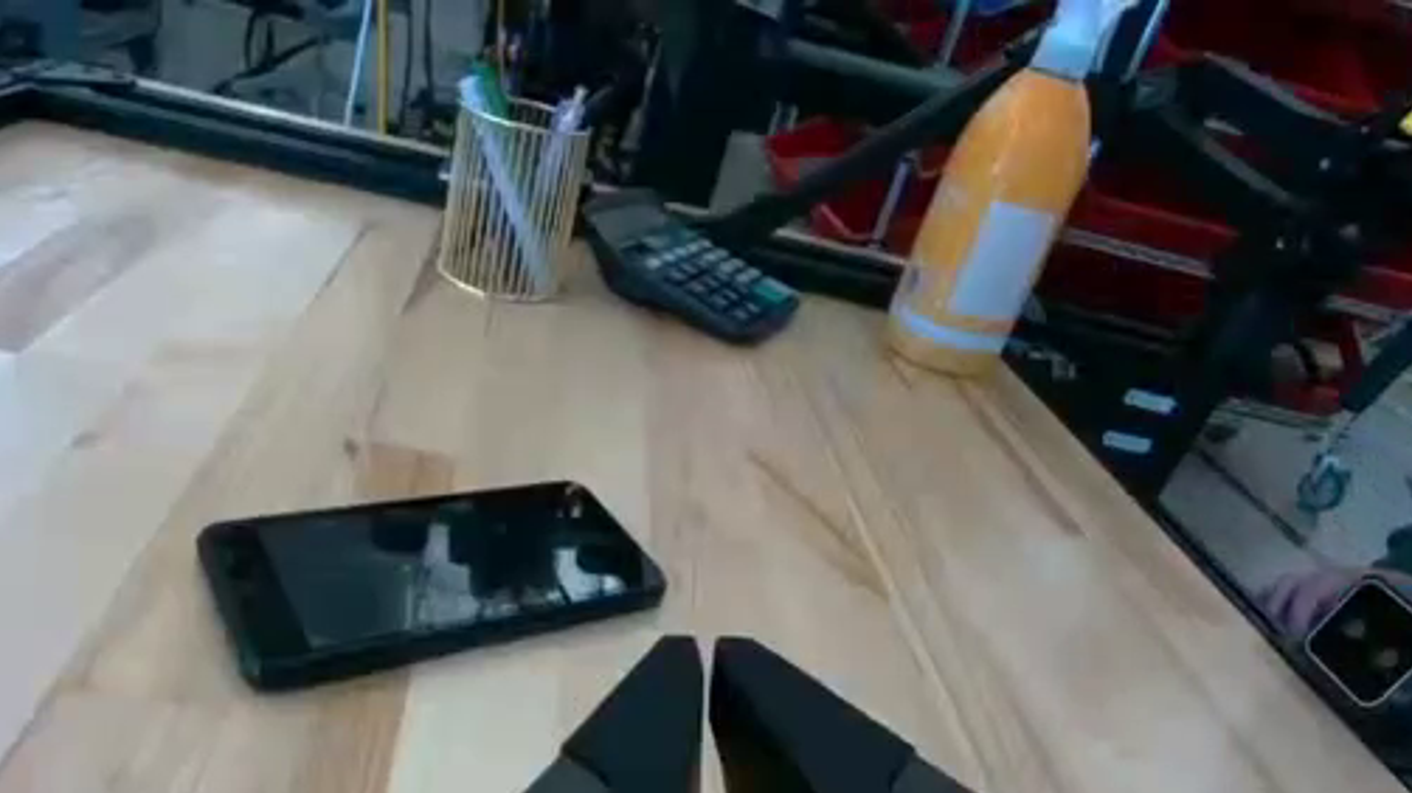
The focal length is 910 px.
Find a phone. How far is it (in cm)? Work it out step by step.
Location: (358, 589)
Endpoints: (220, 610), (644, 557)
Size in the image = √((644 − 220)² + (610 − 557)²) = 427 px
True size ≈ 15.0 cm
Distance from the camera = focal length × true size / size in the image = 910 × 15.0 / 427 = 32.0 cm
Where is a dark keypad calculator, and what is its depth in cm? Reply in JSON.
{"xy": [670, 271], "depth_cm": 60.3}
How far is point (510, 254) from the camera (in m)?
0.555
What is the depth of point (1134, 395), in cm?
80.7
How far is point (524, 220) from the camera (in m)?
0.556
